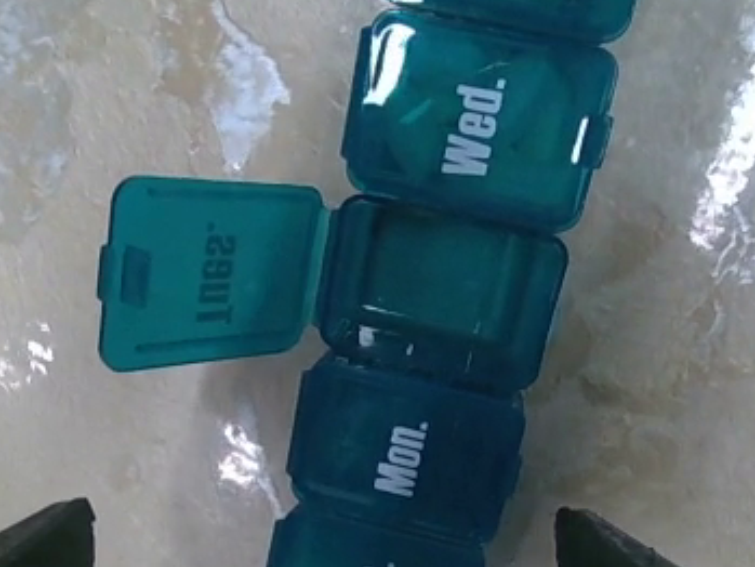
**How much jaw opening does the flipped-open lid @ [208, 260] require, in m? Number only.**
0.027

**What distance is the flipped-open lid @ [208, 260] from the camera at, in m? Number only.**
0.124

